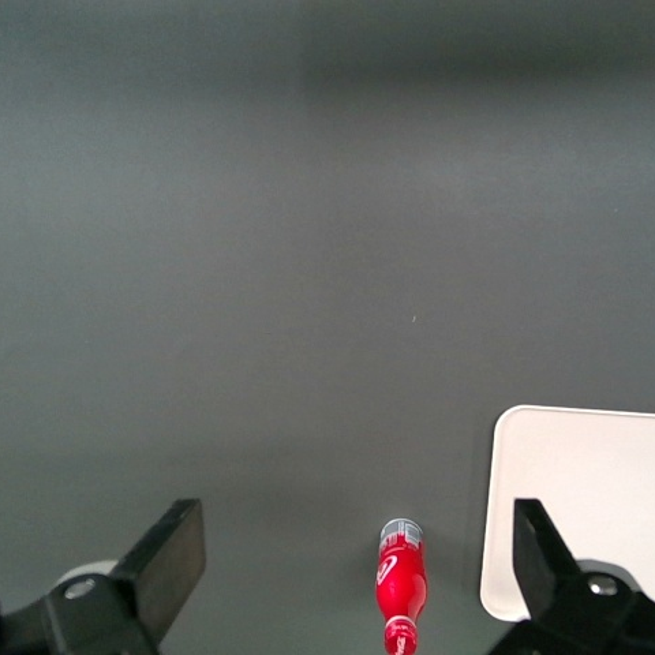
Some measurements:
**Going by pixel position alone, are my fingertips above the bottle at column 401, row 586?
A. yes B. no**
A. yes

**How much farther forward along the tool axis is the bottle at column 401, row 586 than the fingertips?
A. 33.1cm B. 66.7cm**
A. 33.1cm

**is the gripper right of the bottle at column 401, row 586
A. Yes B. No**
B. No

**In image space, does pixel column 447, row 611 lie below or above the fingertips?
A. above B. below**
B. below

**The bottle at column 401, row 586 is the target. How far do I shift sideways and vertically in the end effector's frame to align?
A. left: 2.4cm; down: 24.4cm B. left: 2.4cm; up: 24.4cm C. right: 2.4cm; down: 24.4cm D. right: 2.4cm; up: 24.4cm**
C. right: 2.4cm; down: 24.4cm

